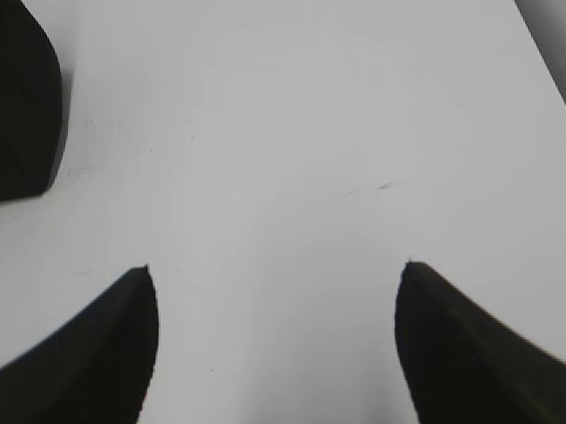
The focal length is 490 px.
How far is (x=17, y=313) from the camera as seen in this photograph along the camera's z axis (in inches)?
13.57

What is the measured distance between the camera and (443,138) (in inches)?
15.90

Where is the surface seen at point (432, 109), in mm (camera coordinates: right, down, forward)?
(127, -87, 419)

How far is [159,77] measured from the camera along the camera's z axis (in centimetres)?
44.9

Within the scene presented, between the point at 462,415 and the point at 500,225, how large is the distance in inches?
12.09

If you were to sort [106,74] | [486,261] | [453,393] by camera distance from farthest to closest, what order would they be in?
[106,74] → [486,261] → [453,393]

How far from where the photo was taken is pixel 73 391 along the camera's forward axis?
75mm

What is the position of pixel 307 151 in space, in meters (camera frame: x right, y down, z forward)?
(0.020, -0.050, 0.403)

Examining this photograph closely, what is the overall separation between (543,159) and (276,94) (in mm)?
224

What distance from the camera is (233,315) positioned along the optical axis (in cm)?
33.9

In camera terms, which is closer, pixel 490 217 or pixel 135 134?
pixel 490 217

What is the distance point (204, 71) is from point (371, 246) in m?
0.23

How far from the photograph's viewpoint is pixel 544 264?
1.141 feet

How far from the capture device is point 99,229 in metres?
0.38

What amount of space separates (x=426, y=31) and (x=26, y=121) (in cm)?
35.5

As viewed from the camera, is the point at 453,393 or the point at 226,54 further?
the point at 226,54

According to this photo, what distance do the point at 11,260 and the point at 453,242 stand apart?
0.32 m

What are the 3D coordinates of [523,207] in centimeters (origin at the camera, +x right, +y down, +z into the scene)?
(17.9, -0.3, 37.0)

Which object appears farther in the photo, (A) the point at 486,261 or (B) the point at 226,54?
(B) the point at 226,54

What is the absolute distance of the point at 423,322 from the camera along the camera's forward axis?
0.338ft

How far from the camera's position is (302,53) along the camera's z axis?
0.46 meters

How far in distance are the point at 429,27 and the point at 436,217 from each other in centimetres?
20.5

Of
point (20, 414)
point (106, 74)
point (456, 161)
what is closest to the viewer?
point (20, 414)
